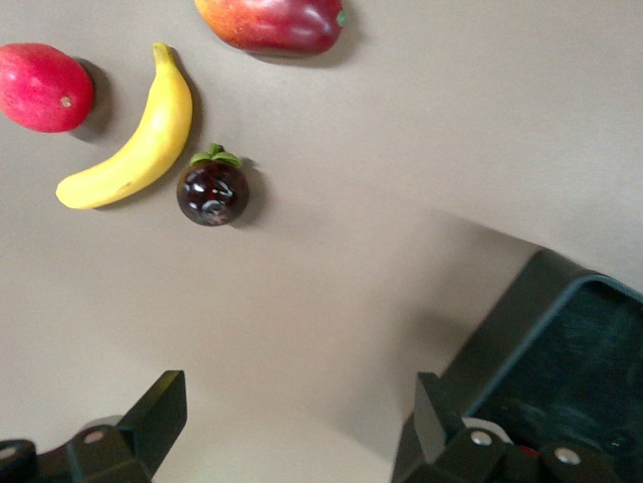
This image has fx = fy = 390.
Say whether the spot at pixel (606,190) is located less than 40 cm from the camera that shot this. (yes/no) Yes.
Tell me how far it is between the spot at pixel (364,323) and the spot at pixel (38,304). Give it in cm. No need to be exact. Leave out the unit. 40
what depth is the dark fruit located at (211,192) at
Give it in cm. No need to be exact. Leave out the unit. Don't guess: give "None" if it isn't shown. 32
